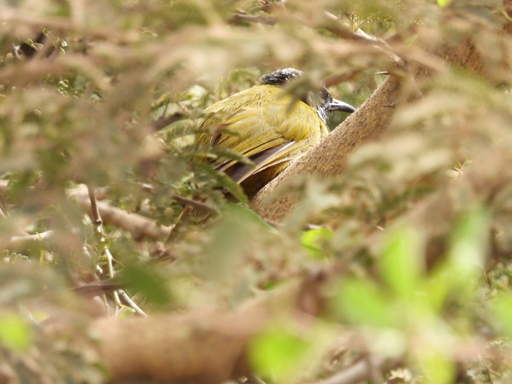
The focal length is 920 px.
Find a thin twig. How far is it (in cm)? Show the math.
Pixel: (102, 240)
Edge pixels: (88, 184), (117, 312)
Size in the image = √((117 − 88)² + (312 − 184)²) = 131 px
Physical size ≈ 7.0 cm
Depth = focal length × physical size / size in the image = 920 × 7.0 / 131 = 49.2 cm
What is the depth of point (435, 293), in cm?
32.2
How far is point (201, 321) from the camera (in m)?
0.332
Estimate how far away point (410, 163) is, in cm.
34.1
